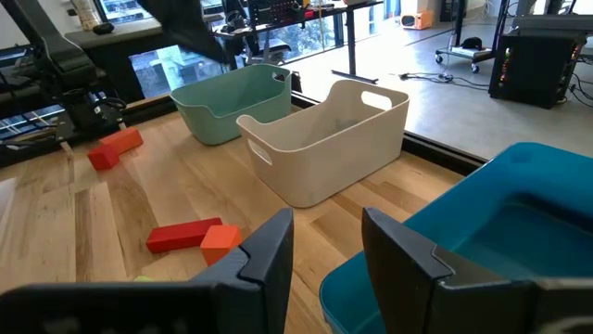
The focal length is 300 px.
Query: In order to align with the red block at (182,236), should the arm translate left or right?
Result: Left
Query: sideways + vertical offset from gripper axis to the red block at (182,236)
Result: Left by 13.8 centimetres, then down by 12.3 centimetres
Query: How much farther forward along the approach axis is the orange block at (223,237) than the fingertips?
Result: ~14.5 centimetres
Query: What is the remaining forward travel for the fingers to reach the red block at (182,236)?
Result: ~17.5 centimetres
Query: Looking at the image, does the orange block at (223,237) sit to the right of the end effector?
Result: No
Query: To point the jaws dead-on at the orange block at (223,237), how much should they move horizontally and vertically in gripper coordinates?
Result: Left by 8.5 centimetres, then down by 10.5 centimetres
